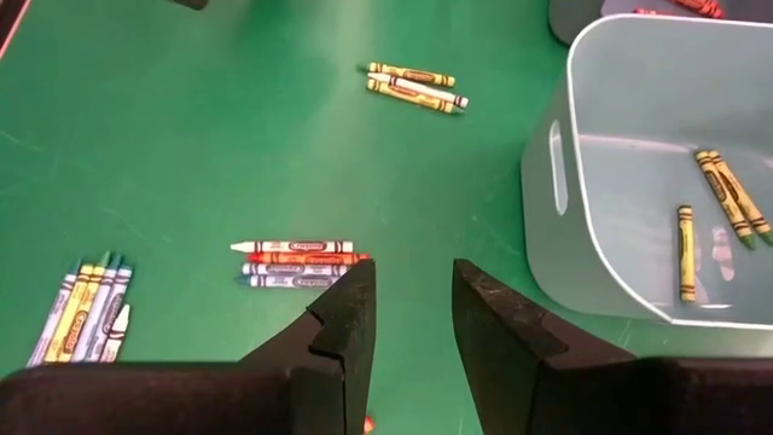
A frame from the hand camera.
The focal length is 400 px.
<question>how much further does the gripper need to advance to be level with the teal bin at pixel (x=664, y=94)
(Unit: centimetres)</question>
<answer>21.6 cm</answer>
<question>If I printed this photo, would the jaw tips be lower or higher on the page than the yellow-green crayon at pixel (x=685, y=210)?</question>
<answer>lower</answer>
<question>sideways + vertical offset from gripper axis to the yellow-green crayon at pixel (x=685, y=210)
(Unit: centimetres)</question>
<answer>23.7 cm to the right, then 5.5 cm down</answer>
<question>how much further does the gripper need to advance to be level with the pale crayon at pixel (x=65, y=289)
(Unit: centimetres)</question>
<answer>14.7 cm</answer>
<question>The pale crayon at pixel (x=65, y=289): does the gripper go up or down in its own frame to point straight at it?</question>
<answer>down</answer>
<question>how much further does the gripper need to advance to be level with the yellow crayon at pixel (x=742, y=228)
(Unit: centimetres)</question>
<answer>20.0 cm</answer>
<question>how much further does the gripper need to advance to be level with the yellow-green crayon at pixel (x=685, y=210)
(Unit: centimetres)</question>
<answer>20.7 cm</answer>
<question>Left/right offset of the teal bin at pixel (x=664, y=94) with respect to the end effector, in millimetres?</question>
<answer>204 mm to the right</answer>
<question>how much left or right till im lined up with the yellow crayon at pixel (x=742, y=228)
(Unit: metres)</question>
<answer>0.283 m to the right</answer>
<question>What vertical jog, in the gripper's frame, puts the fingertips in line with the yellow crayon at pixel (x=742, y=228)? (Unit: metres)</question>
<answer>0.068 m down</answer>
